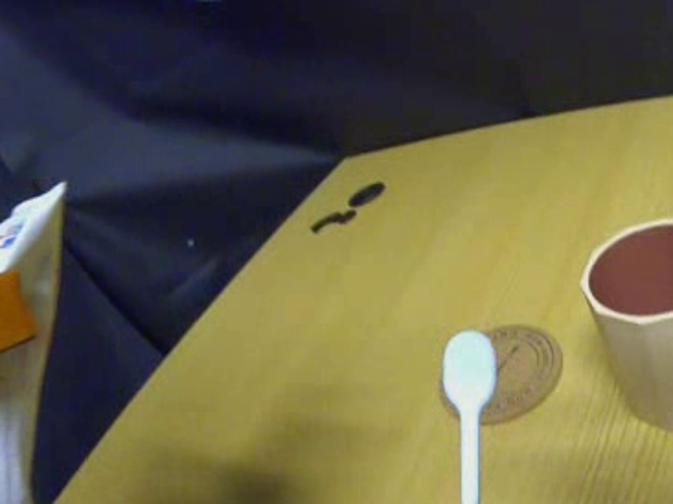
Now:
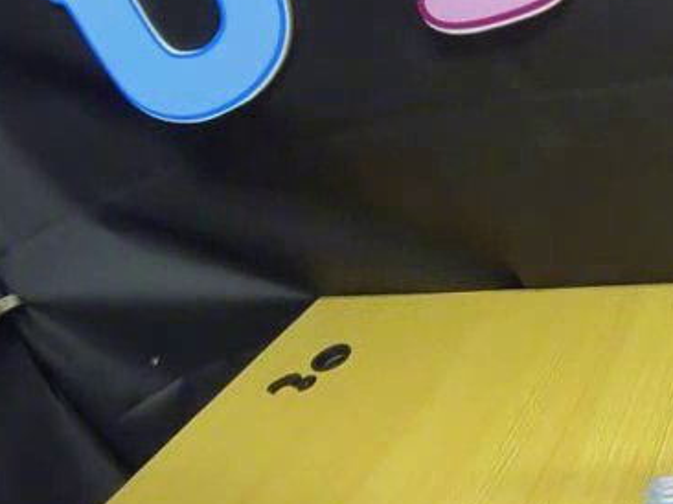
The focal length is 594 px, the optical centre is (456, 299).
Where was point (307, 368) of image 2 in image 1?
[346, 206]
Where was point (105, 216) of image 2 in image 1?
[139, 105]
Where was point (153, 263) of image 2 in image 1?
[188, 143]
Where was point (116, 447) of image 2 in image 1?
[154, 334]
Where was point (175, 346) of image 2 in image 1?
[208, 229]
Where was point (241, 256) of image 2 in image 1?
[269, 125]
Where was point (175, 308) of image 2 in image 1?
[207, 185]
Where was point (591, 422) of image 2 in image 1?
[612, 196]
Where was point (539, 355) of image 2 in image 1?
[559, 161]
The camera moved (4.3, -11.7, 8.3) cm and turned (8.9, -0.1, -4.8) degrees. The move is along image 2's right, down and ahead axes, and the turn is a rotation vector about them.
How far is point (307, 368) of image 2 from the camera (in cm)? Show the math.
Match in image 1: (346, 206)
Lens distortion: too large to triangulate
Depth ≈ 66.7 cm
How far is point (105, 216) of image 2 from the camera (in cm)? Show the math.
Match in image 1: (139, 105)
Lens distortion: too large to triangulate
Depth ≈ 73.8 cm
